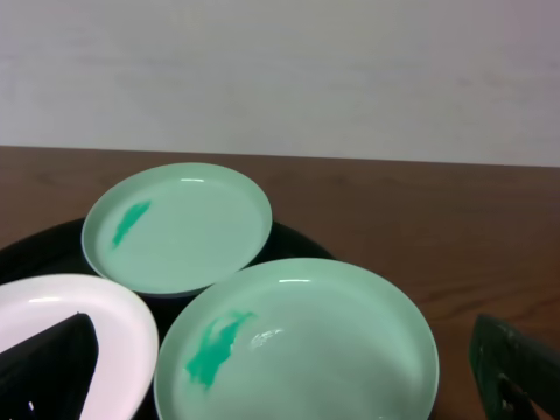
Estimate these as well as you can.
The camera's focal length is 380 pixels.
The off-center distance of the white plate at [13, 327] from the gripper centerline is 0.204 m to the left.
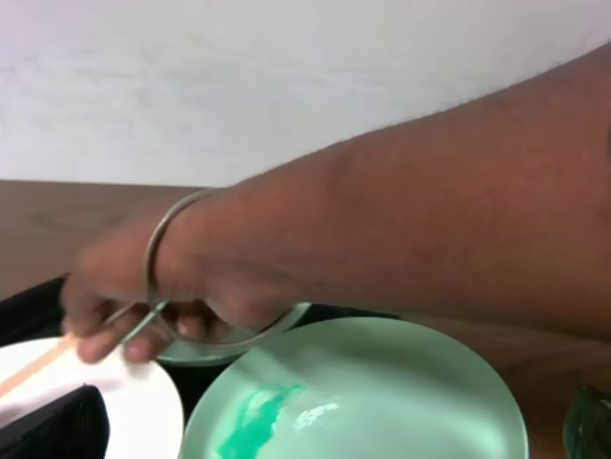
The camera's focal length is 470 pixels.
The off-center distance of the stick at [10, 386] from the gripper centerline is 0.204 m to the left.
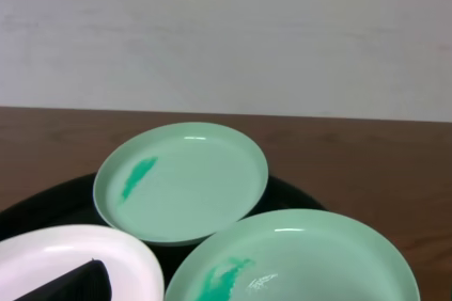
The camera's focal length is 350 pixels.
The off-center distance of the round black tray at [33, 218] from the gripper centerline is 0.246 m to the left.
